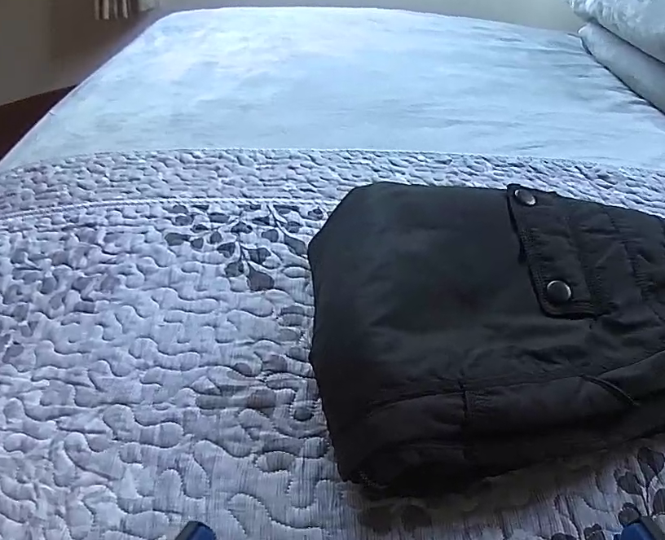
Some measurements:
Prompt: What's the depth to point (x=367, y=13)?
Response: 128.4 centimetres

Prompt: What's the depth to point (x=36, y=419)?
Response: 32.5 centimetres

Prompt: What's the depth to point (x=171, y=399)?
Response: 34.1 centimetres

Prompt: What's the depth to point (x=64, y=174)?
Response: 63.3 centimetres

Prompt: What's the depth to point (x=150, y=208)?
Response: 54.3 centimetres

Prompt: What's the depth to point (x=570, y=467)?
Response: 29.0 centimetres

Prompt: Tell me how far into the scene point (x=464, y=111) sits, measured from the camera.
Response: 79.3 centimetres

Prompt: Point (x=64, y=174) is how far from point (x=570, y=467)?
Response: 69.7 centimetres

